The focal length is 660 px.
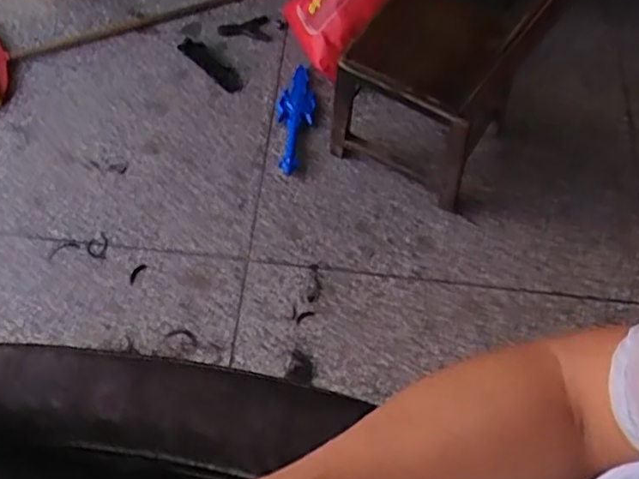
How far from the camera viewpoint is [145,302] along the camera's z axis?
1.391 metres

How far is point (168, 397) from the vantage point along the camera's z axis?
1.284 ft

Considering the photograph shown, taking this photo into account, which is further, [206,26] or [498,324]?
[206,26]

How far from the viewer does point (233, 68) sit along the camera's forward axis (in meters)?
1.697

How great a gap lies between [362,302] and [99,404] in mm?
1053

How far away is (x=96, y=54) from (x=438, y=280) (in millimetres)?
1090

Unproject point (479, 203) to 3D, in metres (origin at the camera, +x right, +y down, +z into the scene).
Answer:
(0.369, -0.084, 1.544)

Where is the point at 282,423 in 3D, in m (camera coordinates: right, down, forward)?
(-0.022, 0.107, 0.385)

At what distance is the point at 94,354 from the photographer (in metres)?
0.411

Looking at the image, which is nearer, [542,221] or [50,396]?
[50,396]

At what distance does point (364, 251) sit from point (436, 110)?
363 millimetres

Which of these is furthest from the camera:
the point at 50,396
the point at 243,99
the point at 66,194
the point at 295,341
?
the point at 243,99

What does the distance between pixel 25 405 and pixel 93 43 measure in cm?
159.4

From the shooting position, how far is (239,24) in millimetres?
1846

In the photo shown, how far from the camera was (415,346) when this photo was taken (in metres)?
1.365

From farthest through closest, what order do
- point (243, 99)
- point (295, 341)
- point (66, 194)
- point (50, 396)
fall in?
point (243, 99), point (66, 194), point (295, 341), point (50, 396)

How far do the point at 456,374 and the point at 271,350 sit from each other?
3.476ft

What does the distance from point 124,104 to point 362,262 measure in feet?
2.412

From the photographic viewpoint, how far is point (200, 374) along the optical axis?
0.401 metres

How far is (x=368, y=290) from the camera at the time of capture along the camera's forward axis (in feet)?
4.691

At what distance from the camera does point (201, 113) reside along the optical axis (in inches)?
64.77

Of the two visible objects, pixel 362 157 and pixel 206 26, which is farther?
pixel 206 26

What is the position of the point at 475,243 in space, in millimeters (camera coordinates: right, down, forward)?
(352, 9, 1511)
